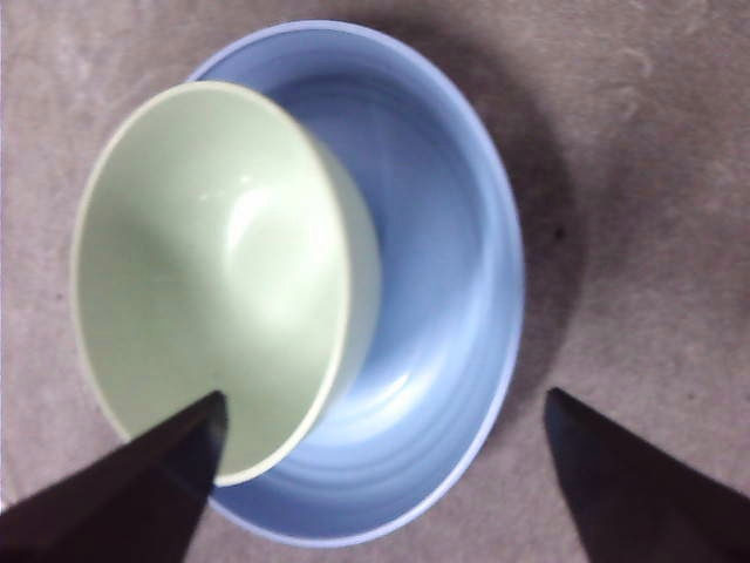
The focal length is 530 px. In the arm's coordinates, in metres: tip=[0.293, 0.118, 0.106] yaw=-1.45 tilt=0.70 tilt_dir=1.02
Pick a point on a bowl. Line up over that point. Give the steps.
Bowl: pixel (227, 270)
Going straight down, the gripper lands at: (488, 376)
Gap right in the image ≈ -0.129 m
Gap up in the image ≈ 0.039 m
Image right, in the arm's axes = (cos(yaw), sin(yaw)) = (cos(-1.45), sin(-1.45)) = (0.121, -0.993)
Image up, in the arm's axes = (-sin(yaw), cos(yaw)) = (0.993, 0.121)
Move = gap right * image right + gap up * image up = -0.129 * (0.121, -0.993) + 0.039 * (0.993, 0.121) = (0.023, 0.133) m
Target = tip + move = (0.293, 0.118) + (0.023, 0.133) = (0.316, 0.251) m
Length of the move = sqrt(0.023^2 + 0.133^2) = 0.135 m
Lined up before moving (within 0.02 m)? 0.135 >= 0.02, so no
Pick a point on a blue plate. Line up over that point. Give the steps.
Blue plate: pixel (391, 446)
Going straight down, the gripper lands at: (488, 376)
Gap right in the image ≈ -0.043 m
Gap up in the image ≈ -0.031 m
Image right, in the arm's axes = (cos(yaw), sin(yaw)) = (cos(-1.45), sin(-1.45)) = (0.121, -0.993)
Image up, in the arm's axes = (-sin(yaw), cos(yaw)) = (0.993, 0.121)
Move = gap right * image right + gap up * image up = -0.043 * (0.121, -0.993) + (-0.031) * (0.993, 0.121) = (-0.036, 0.039) m
Target = tip + move = (0.293, 0.118) + (-0.036, 0.039) = (0.257, 0.157) m
Length of the move = sqrt((-0.036)^2 + 0.039^2) = 0.053 m
Lined up before moving (within 0.02 m)? 0.053 >= 0.02, so no
